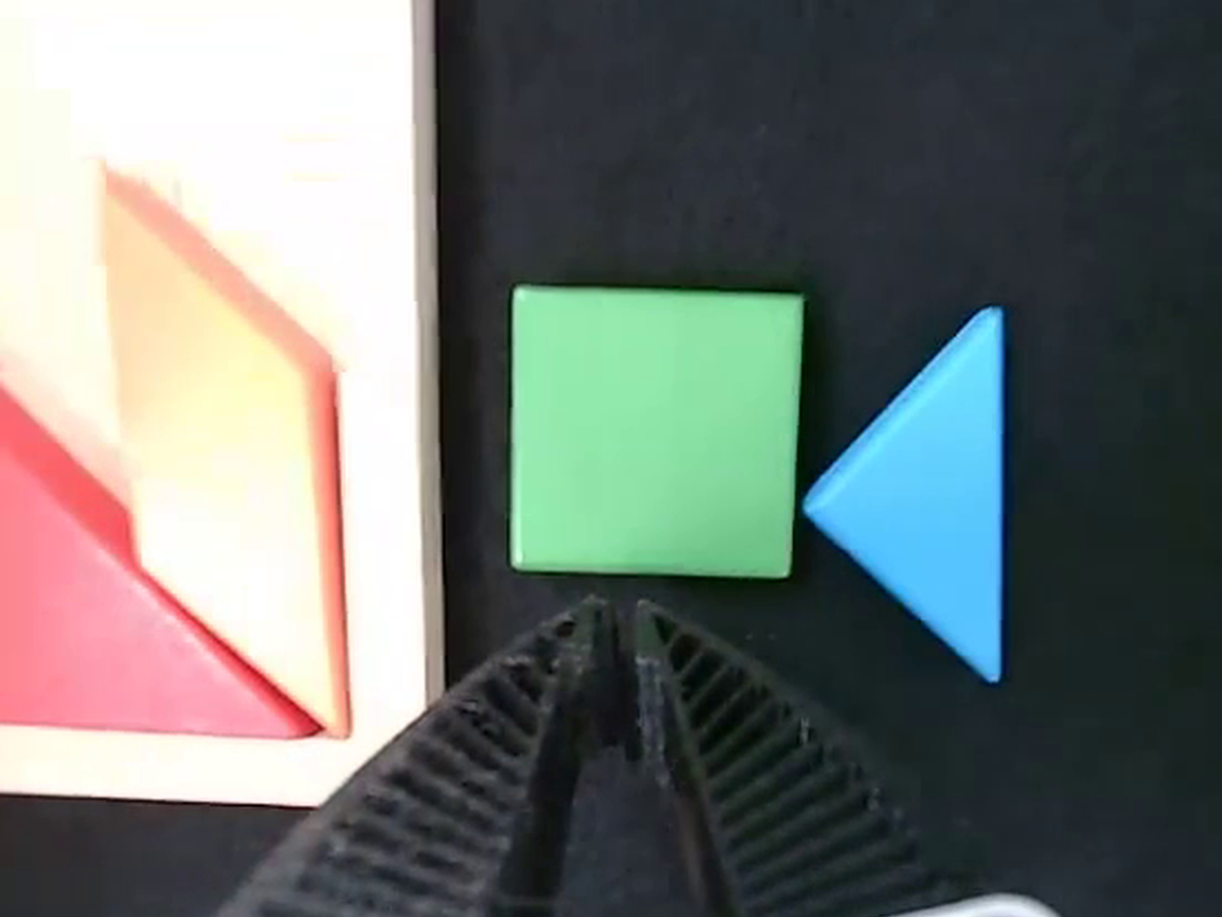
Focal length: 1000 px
<question>width of the green square at (x=651, y=397), in millimeters? Number only.</question>
<answer>36</answer>
